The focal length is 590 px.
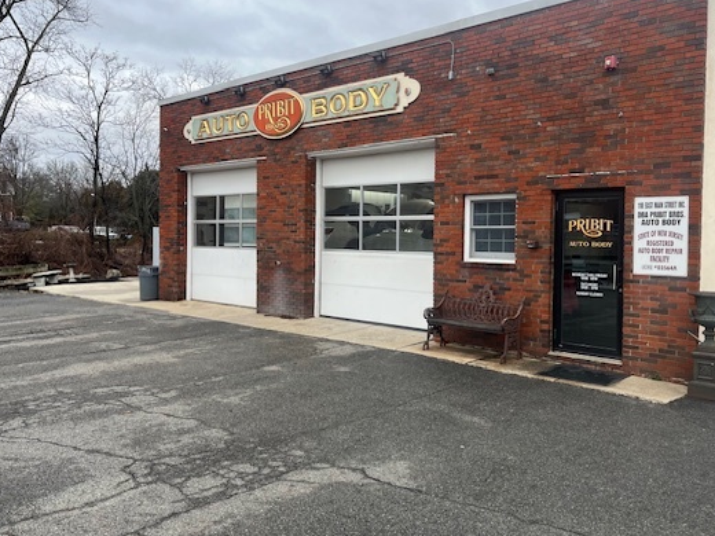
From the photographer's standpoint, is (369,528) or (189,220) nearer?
(369,528)

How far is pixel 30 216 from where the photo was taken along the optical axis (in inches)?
1448

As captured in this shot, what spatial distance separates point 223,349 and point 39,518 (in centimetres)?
545

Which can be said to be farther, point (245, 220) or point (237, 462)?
point (245, 220)

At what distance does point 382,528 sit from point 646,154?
5.83 metres

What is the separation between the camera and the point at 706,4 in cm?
677

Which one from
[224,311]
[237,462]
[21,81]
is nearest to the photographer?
[237,462]

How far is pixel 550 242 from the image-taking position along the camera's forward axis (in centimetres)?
809

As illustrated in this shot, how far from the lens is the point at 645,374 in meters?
7.26

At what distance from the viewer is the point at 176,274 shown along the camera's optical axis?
14913mm

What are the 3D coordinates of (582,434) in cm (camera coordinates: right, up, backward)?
(199, -148, -520)

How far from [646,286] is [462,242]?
2821mm

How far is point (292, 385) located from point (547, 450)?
312 centimetres

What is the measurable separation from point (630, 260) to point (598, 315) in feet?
2.93

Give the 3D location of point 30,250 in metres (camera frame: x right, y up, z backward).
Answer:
(-11.53, 0.62, -21.20)

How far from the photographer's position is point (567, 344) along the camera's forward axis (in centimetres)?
816

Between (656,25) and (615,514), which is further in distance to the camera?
(656,25)

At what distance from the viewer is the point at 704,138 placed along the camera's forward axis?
6.85 m

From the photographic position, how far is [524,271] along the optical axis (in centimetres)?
836

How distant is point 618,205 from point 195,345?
6.53 meters

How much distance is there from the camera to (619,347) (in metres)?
7.67

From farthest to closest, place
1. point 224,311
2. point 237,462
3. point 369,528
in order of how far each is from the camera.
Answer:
point 224,311, point 237,462, point 369,528

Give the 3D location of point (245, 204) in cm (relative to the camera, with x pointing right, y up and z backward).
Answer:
(-255, 146, -1351)
